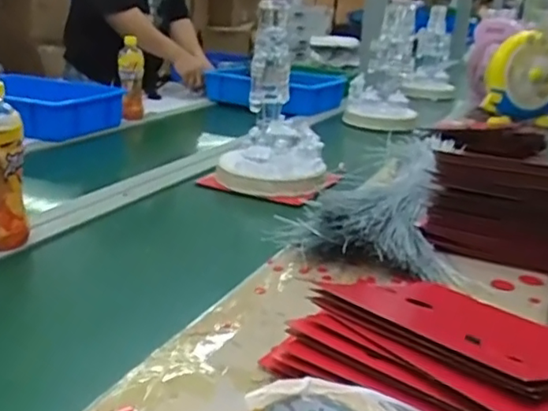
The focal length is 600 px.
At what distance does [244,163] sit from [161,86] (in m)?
1.133

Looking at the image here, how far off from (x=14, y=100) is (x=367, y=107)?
0.980 meters

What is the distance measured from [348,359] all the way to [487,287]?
1.120 ft

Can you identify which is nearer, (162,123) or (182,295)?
(182,295)

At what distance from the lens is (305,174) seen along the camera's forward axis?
1.130m

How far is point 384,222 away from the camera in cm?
80.1

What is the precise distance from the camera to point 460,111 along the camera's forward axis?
7.898 ft

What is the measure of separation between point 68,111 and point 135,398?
1041mm

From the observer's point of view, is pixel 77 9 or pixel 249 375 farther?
pixel 77 9

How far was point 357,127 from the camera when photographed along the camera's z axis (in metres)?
1.773

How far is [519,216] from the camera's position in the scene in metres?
0.811

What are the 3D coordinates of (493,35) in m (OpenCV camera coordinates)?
(0.772, -0.599, 2.117)

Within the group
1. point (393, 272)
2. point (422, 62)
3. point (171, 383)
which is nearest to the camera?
point (171, 383)

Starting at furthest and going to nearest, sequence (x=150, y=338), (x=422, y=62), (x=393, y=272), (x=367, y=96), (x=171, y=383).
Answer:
1. (x=422, y=62)
2. (x=367, y=96)
3. (x=150, y=338)
4. (x=393, y=272)
5. (x=171, y=383)

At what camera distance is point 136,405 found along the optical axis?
50.8 cm

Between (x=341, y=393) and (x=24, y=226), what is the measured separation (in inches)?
20.88

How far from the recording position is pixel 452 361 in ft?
1.513

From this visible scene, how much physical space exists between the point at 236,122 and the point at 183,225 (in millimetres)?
893

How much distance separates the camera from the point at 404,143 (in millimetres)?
1296

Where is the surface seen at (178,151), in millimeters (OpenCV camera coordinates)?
(-304, -172, 1891)

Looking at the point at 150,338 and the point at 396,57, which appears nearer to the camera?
the point at 150,338

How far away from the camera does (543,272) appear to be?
0.807m

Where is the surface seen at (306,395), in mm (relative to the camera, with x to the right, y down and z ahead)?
(24, 140, 443)
